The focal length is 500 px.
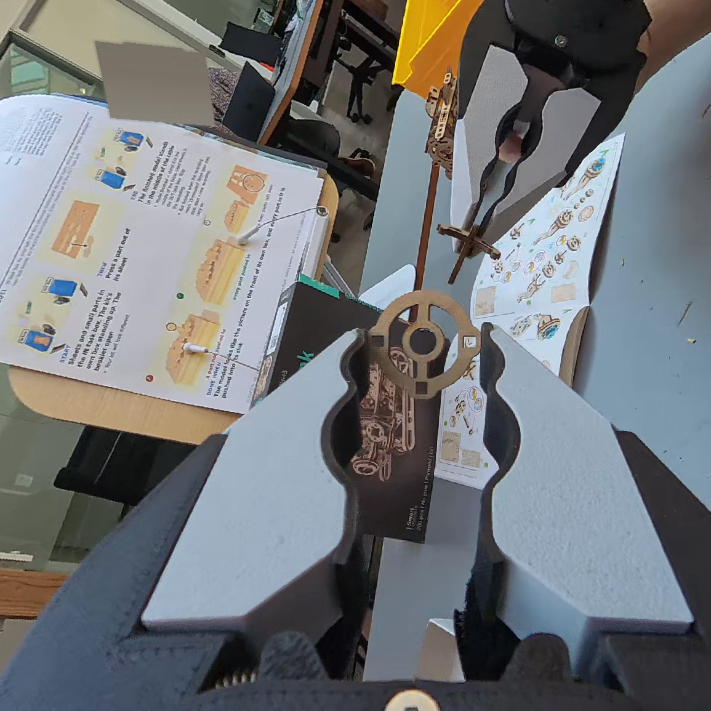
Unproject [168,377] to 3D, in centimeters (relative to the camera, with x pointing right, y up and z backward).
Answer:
(-16.7, -2.3, -49.2)

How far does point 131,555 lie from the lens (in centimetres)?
7.6

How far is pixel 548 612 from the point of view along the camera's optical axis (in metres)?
0.06

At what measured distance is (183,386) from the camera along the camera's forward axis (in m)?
0.49

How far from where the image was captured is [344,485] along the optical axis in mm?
83

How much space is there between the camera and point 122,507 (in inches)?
165.43

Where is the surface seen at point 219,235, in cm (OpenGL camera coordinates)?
(-13.4, 12.1, -54.6)

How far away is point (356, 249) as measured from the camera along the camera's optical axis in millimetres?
3189

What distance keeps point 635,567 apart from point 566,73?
0.878 feet

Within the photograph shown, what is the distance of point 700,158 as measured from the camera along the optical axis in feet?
1.02

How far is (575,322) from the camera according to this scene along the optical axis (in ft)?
1.14

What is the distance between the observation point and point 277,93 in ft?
8.48

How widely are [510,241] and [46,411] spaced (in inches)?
17.34

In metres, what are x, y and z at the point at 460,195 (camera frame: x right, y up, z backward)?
(0.055, 0.080, -0.251)
